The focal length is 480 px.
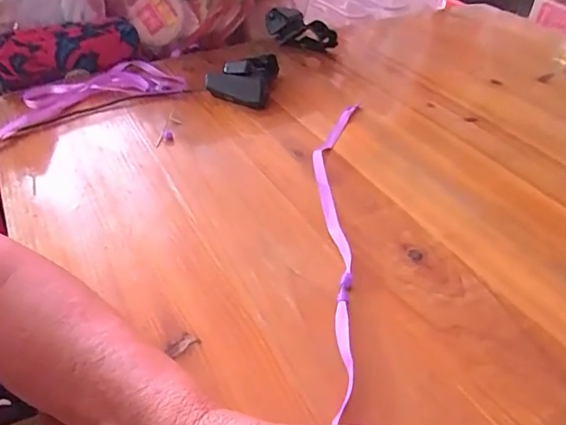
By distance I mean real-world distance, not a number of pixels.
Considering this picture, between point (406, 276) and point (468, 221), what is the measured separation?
90 mm

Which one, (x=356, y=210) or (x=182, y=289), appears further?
(x=356, y=210)

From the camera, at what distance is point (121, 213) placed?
1.330 ft

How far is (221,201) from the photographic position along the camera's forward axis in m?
0.416

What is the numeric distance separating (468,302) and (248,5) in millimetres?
579

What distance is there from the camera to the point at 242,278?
345 mm

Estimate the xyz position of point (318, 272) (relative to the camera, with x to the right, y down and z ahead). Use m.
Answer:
(0.026, 0.044, 0.346)

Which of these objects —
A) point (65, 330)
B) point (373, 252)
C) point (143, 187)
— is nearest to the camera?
point (65, 330)

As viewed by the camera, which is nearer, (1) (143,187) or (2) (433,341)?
(2) (433,341)

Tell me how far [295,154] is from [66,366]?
1.001 feet

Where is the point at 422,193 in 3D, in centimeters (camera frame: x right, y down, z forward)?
(12.4, -1.6, 42.9)

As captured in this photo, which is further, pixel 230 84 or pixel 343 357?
pixel 230 84

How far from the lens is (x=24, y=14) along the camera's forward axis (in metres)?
0.593

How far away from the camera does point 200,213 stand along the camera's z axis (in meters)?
0.405

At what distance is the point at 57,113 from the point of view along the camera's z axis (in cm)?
54.2

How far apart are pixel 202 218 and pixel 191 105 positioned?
0.666ft

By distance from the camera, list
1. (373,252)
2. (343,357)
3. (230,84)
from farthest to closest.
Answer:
(230,84) > (373,252) > (343,357)

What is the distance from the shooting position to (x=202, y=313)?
322mm

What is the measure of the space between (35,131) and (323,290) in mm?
373

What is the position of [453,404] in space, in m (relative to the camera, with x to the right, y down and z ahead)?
(0.100, 0.112, 0.276)

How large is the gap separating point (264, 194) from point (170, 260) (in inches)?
4.21

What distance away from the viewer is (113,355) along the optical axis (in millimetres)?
222

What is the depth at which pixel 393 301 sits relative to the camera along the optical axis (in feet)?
1.105
